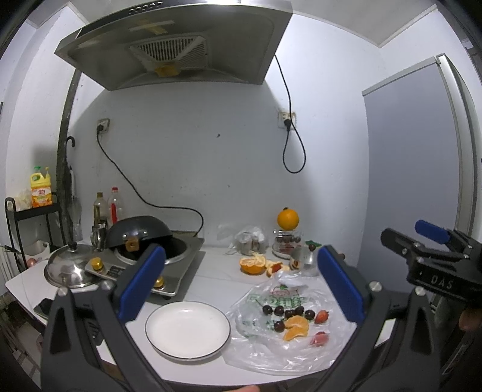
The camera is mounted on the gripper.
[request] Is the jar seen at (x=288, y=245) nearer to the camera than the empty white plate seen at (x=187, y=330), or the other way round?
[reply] Looking at the empty white plate seen at (x=187, y=330) and the jar seen at (x=288, y=245), what sits nearer the lens is the empty white plate.
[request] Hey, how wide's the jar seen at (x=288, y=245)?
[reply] The true width of the jar seen at (x=288, y=245) is 12.8 centimeters.
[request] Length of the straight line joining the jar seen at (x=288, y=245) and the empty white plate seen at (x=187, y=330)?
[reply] The jar seen at (x=288, y=245) and the empty white plate seen at (x=187, y=330) sit about 55.4 centimeters from each other.
